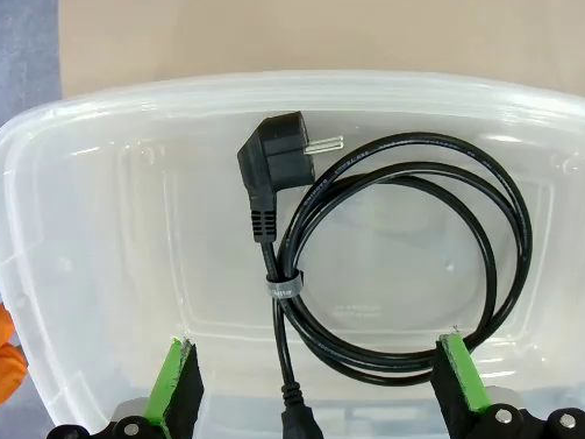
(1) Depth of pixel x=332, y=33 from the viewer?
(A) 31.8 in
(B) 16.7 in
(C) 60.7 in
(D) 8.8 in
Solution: D
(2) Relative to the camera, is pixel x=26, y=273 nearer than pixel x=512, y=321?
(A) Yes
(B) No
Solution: A
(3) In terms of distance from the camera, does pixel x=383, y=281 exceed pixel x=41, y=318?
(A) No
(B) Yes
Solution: B
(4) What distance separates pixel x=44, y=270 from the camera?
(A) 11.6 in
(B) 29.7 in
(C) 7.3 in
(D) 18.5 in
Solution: C
